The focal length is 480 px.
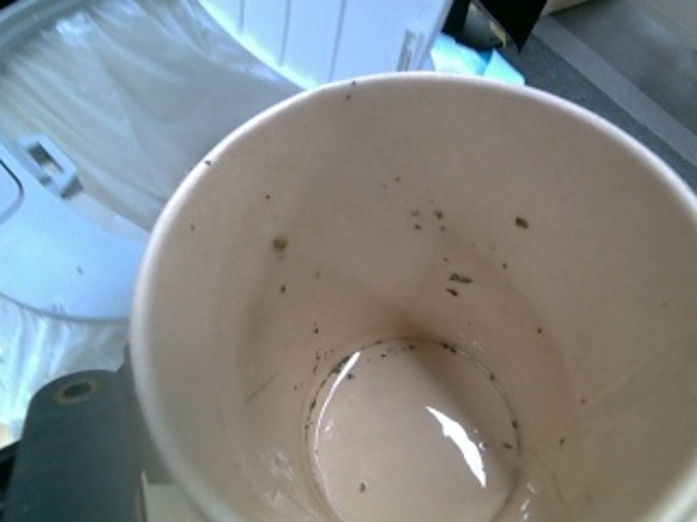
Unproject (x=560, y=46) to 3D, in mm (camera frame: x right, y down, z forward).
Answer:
(744, -750, 1634)

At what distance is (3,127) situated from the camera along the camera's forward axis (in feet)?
0.72

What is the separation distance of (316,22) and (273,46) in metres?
0.04

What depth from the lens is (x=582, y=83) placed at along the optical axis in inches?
60.98

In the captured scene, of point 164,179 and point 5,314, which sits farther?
point 164,179

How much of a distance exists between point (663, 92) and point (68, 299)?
74.33 inches

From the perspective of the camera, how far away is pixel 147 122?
306 millimetres

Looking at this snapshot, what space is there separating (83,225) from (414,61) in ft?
0.45

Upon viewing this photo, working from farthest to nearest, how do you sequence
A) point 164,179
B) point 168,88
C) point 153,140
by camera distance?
1. point 164,179
2. point 153,140
3. point 168,88

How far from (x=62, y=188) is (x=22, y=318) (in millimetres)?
49

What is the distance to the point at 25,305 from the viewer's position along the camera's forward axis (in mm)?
150

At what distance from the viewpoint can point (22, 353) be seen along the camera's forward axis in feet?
0.52

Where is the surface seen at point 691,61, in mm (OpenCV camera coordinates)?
(1203, -699, 1628)

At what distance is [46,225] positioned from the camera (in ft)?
0.52

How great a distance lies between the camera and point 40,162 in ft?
0.60

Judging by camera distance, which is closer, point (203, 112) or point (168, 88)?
point (168, 88)

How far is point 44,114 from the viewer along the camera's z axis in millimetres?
245

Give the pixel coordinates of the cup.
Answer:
[438,327]
